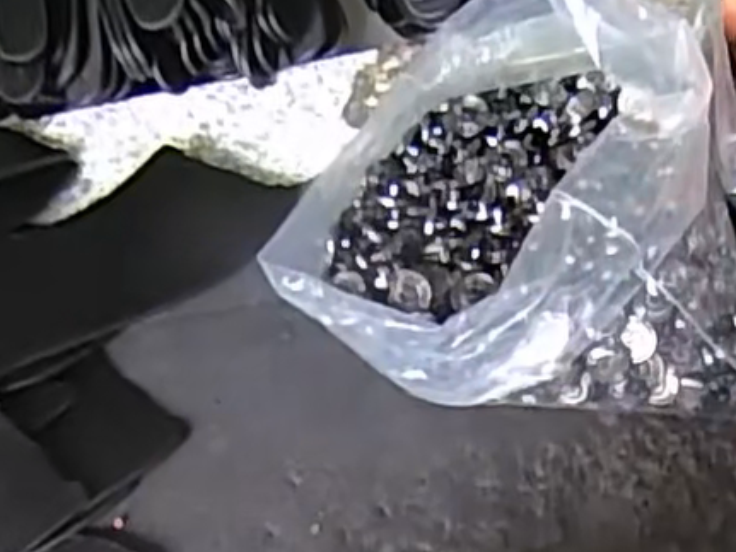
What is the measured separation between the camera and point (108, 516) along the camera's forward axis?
0.32 m

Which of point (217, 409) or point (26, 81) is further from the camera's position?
point (26, 81)

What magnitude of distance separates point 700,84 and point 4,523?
0.23 m

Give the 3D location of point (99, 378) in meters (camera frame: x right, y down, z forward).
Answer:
(-0.080, 0.031, 0.346)

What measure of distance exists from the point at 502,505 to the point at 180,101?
0.20 meters

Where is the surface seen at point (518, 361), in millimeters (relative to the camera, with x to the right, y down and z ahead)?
(42, 24, 297)

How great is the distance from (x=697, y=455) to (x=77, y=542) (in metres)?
0.18

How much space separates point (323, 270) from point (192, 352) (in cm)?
6.4

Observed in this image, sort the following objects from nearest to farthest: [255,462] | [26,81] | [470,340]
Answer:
[470,340], [255,462], [26,81]

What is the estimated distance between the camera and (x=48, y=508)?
0.32m

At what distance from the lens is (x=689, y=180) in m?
0.30

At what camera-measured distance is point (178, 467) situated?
0.33 metres

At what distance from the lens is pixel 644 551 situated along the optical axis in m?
0.29

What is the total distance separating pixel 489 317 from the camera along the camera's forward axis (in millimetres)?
292

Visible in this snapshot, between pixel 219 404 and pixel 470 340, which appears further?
pixel 219 404

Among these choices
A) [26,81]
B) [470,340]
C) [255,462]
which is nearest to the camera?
[470,340]

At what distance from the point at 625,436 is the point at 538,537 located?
0.128ft

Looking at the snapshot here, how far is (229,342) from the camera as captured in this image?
35.3 cm

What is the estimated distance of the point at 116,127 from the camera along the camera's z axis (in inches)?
16.18

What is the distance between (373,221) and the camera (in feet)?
1.05

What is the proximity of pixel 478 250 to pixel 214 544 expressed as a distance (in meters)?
0.11

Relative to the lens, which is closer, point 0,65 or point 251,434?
point 251,434

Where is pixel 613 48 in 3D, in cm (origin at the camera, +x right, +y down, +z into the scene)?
(7.6, -7.0, 33.2)
